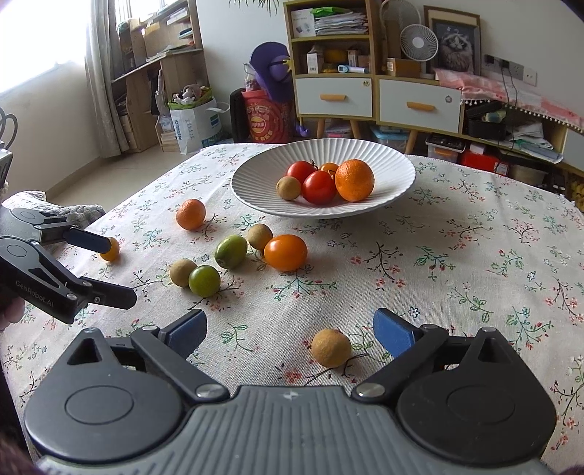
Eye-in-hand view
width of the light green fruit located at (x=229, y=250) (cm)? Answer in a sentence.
The span of the light green fruit located at (x=229, y=250) from edge to edge is 3.3 centimetres.
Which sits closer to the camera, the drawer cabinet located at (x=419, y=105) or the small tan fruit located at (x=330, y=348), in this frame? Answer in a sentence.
Of the drawer cabinet located at (x=419, y=105) and the small tan fruit located at (x=330, y=348), the one in front from the camera's view is the small tan fruit.
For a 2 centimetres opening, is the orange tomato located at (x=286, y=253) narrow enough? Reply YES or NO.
NO
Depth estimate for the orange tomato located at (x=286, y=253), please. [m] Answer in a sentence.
The distance between the lens and the orange tomato located at (x=286, y=253) is 0.222 metres.
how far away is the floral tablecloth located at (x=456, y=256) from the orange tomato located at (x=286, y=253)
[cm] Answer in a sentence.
Going straight from the orange tomato located at (x=286, y=253) to the floral tablecloth located at (x=456, y=256) covers 16.1 centimetres.
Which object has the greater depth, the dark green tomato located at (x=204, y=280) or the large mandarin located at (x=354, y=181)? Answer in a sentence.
For the dark green tomato located at (x=204, y=280) versus the large mandarin located at (x=354, y=181), the deeper object is the large mandarin.
